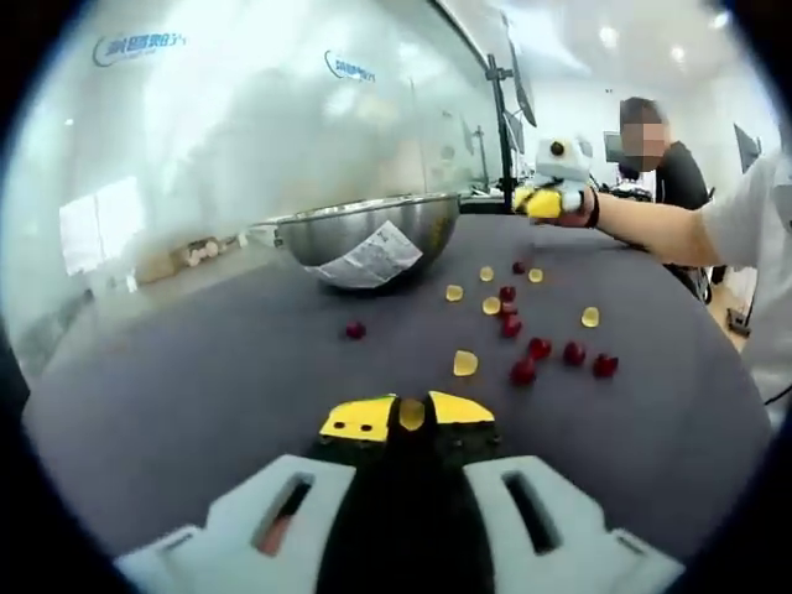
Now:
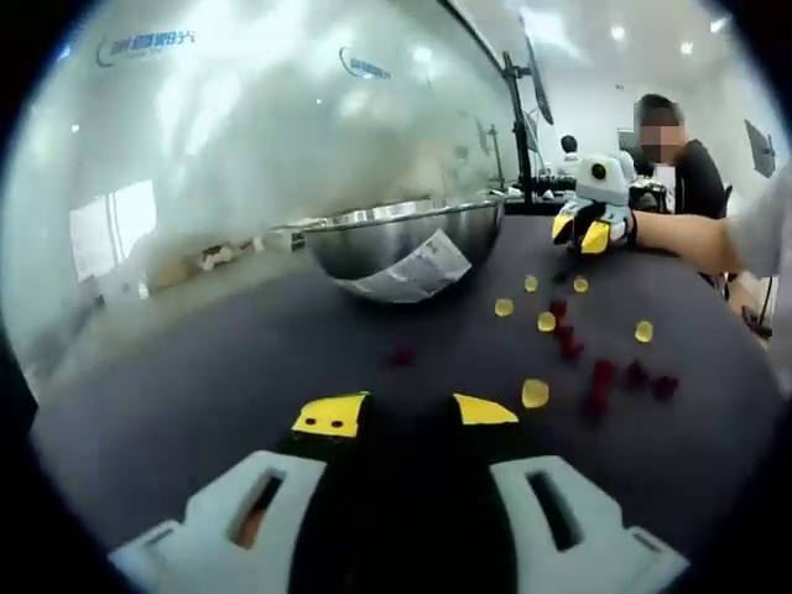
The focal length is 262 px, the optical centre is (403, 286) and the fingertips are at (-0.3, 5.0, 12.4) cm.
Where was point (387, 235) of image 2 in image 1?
[346, 226]
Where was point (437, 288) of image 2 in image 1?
[391, 275]
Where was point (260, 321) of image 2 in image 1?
[236, 307]
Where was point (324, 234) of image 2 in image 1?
[293, 225]
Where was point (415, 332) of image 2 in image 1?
[371, 315]
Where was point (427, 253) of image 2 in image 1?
[378, 241]
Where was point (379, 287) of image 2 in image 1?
[339, 273]
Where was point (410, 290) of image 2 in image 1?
[366, 275]
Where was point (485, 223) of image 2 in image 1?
[438, 214]
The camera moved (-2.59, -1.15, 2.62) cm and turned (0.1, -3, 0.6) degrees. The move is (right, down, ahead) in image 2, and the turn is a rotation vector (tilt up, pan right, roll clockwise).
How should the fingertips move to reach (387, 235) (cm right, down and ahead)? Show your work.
Same point in image 1: (346, 226)
Lens distortion: too large to triangulate
Depth ~ 16.9 cm
Right of the camera = (x - centre x) * depth / focal length = (387 - 403) * 16.9 / 262 = -1.0 cm
Down from the camera = (y - centre y) * depth / focal length = (235 - 286) * 16.9 / 262 = -3.3 cm
From the fingertips = (right, down, depth) - fingertips = (-1.0, -3.3, 16.9) - (-0.3, 5.0, 12.4) = (-0.7, -8.3, 4.5) cm
Is that point where the fingertips would close? no
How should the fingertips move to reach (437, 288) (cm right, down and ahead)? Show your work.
Same point in image 1: (391, 275)
Lens distortion: small
With the camera's turn undone = (391, 275) rotated by (-0.1, 3, -0.6) degrees = (405, 276)
Shift in x = 405 - 437 = -32 px
Pixels from centre = 405 - 403 = 2 px
Depth = (focal length * move right - pixels from centre * move ahead) / shift = (262 * (-2.59) - 2 * 2.62) / (-32) = (-678.58 - 5.24) / (-32) = -683.82 / (-32) = 21.4 cm
Right of the camera = (x - centre x) * depth / focal length = (437 - 403) * 21.4 / 262 = 2.8 cm
Down from the camera = (y - centre y) * depth / focal length = (288 - 286) * 21.4 / 262 = 0.2 cm
From the fingertips = (right, down, depth) - fingertips = (2.8, 0.2, 21.4) - (-0.3, 5.0, 12.4) = (3.1, -4.8, 9.0) cm
Is that point where the fingertips would close? no
